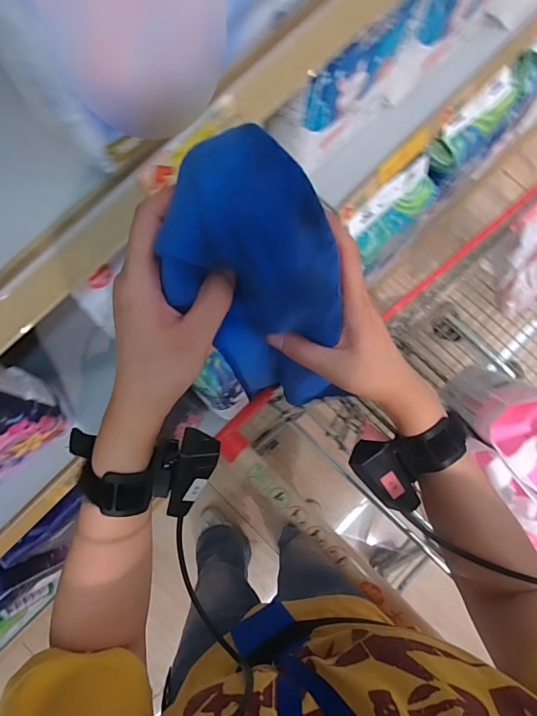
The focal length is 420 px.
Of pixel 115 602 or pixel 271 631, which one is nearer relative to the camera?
pixel 115 602

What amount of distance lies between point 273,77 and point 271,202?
291 millimetres

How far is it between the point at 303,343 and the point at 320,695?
0.778ft

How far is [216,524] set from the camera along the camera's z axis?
4.285 feet

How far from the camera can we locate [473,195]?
155.3 centimetres

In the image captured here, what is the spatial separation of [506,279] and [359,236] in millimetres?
333

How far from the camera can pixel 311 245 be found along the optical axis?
0.25 m

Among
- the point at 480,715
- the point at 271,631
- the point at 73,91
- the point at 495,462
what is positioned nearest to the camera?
the point at 480,715

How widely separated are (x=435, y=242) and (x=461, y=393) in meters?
0.84

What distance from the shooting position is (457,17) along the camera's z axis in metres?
0.86

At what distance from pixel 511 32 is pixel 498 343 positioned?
65.2 centimetres

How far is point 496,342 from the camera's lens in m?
0.99

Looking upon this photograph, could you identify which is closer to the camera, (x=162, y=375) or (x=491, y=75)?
(x=162, y=375)

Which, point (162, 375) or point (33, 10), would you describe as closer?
point (162, 375)

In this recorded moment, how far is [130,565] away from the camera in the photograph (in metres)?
0.31

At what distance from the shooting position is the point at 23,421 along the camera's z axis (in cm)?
66.3

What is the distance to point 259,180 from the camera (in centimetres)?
21.9

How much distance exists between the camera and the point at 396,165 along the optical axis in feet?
3.10

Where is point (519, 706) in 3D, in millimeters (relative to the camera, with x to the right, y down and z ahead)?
(136, 188, 202)

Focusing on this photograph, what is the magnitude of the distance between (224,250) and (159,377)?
3.21 inches

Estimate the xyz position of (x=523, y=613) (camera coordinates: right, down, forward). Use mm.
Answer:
(205, 206, 311)

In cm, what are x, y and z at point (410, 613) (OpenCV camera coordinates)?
(14.5, 26.2, 39.6)

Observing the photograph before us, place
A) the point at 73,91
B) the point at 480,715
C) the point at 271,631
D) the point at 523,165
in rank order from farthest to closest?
the point at 523,165, the point at 271,631, the point at 73,91, the point at 480,715
